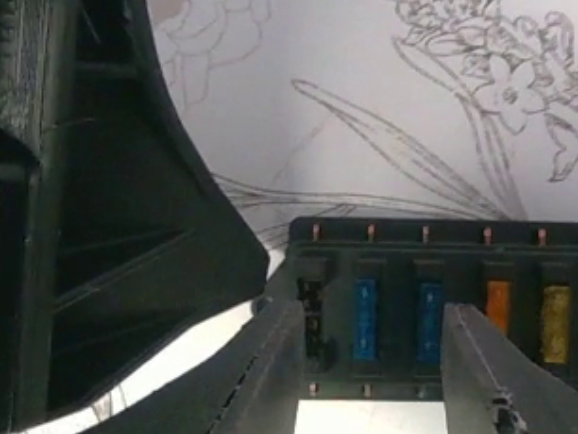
ok so the point at 486,174 and the point at 159,142, which one is further away from the camera in this shot
(A) the point at 486,174
(B) the point at 159,142
=> (A)
ok so the point at 384,121 and the point at 278,416, which one is further away from the camera in this shot
(A) the point at 384,121
(B) the point at 278,416
=> (A)
ok so the point at 533,425 and the point at 527,34, which one is further away from the camera in this shot
(A) the point at 533,425
(B) the point at 527,34
=> (B)
